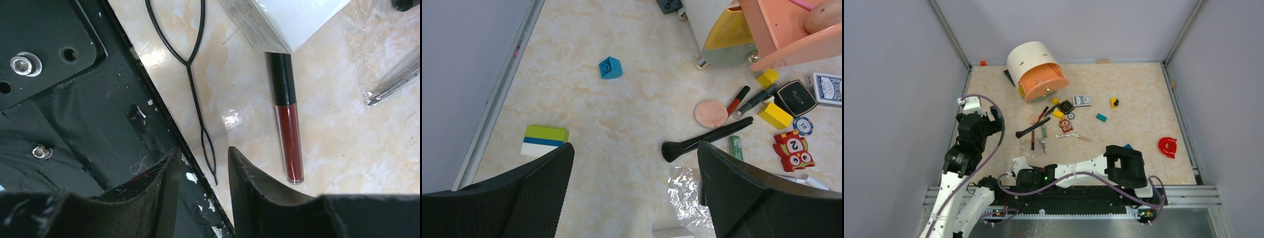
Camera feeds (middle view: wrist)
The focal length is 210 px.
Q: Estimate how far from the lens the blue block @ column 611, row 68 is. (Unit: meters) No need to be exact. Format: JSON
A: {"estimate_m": 0.40}
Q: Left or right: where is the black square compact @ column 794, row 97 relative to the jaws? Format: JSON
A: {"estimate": "right"}
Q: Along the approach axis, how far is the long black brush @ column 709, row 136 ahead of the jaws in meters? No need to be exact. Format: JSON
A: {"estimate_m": 0.15}
